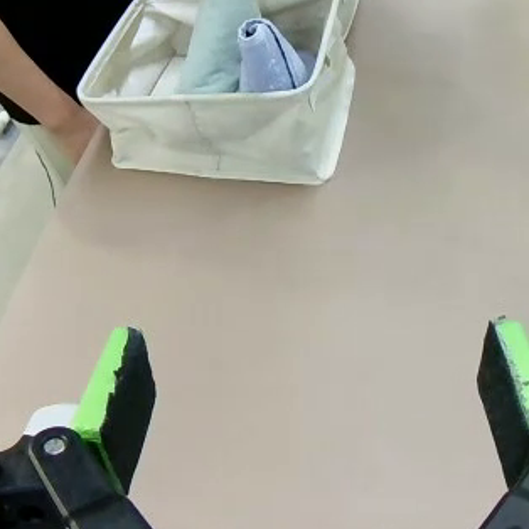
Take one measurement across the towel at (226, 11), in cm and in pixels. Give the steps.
Physical size ≈ 5.6 cm
Opposite edges: (201, 5), (250, 18)
Size in pixels = √((250 - 201)² + (18 - 5)²) = 51 px
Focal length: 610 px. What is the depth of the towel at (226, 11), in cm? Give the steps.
Distance from the camera = focal length × physical size / size in pixels = 610 × 5.6 / 51 = 67.0 cm
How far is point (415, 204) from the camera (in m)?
0.657
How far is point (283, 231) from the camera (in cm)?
65.2
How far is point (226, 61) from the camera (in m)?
0.654
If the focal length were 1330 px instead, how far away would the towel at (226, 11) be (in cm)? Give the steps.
Distance from the camera = focal length × physical size / size in pixels = 1330 × 5.6 / 51 = 146.0 cm
